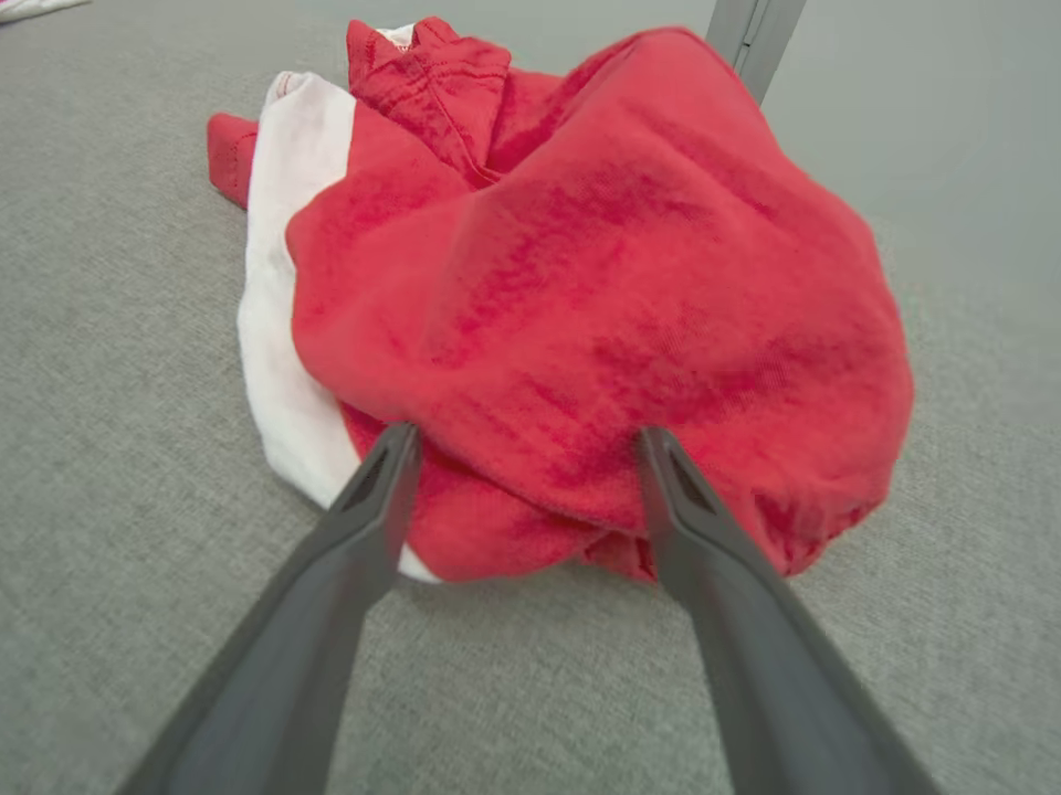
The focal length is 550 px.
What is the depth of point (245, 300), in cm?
15.5
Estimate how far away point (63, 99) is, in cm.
25.4
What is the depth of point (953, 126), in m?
0.473
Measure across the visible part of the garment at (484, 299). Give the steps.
True size ~ 16.0 cm
Endpoints: (243, 302), (889, 294)
Size in the image = sqrt((889 - 243)**2 + (302 - 294)**2) = 646 px
